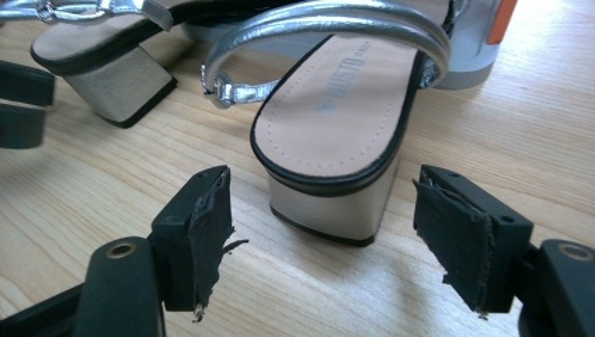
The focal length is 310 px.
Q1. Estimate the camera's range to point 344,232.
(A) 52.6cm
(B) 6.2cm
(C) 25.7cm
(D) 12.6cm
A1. (D)

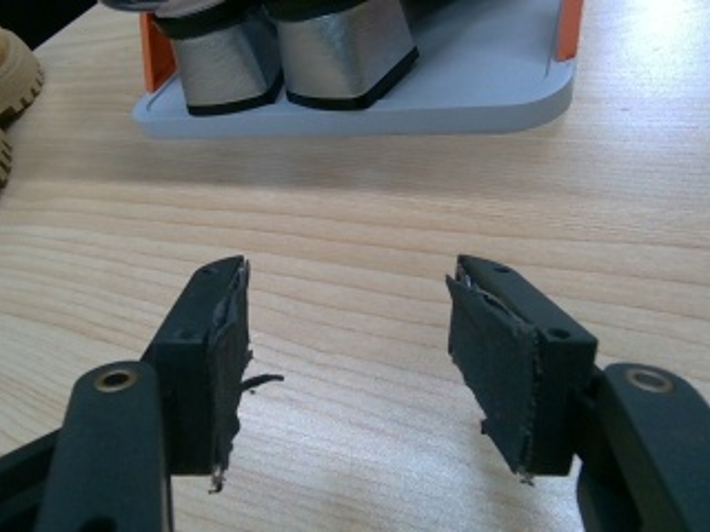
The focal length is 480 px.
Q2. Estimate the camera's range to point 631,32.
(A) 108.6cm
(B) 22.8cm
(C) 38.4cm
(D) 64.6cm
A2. (B)

